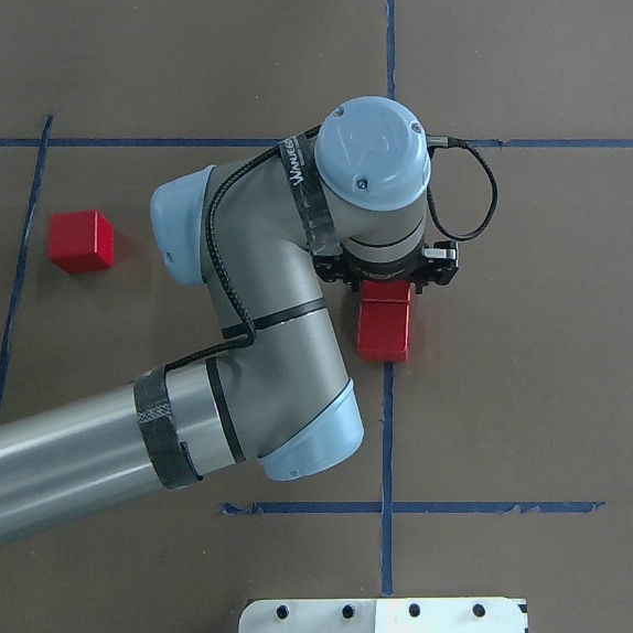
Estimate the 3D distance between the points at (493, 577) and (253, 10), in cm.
70.7
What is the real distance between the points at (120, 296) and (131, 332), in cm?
4.2
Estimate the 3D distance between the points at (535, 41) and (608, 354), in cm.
39.1
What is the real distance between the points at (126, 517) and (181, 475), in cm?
29.7
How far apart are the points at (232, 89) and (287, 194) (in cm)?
44.9
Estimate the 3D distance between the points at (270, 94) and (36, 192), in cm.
28.6
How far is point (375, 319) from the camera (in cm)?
77.0
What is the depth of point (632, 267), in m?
0.849
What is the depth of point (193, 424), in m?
0.499
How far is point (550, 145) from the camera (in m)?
0.900
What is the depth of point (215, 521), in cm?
75.4
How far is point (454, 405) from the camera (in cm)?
79.4
